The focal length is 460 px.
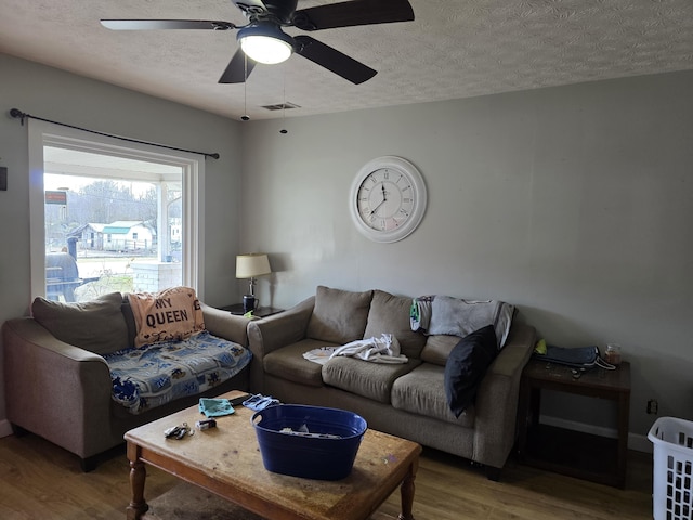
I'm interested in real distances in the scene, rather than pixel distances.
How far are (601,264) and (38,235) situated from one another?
375 centimetres

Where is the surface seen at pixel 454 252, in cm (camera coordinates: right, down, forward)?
(84, -5, 355)

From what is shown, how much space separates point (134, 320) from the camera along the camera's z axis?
334cm

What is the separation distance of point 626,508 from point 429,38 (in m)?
2.63

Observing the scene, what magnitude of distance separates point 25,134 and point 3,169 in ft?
0.88

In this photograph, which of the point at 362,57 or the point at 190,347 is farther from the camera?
the point at 190,347

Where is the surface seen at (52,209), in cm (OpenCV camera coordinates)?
(-209, -36, 326)

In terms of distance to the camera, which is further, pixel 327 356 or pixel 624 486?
pixel 327 356

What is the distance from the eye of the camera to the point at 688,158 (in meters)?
2.80

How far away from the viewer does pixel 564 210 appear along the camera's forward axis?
3.14 metres

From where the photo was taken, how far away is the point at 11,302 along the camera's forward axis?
9.68ft

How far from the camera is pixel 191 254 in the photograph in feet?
13.9

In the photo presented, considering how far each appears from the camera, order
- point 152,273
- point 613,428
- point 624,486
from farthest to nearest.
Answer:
point 152,273, point 613,428, point 624,486

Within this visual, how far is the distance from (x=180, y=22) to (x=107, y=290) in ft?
8.61

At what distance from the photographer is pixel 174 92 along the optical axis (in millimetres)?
3566

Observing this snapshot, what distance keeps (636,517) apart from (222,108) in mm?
4050

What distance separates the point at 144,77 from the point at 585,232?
10.5 ft

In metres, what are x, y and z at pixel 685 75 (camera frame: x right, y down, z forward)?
(2.06, -1.12, 2.78)

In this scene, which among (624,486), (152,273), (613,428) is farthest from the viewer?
(152,273)

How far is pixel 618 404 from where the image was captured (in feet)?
8.34

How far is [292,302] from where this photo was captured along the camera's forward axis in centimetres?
437

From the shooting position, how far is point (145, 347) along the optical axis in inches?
130

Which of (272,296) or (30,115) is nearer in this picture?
(30,115)
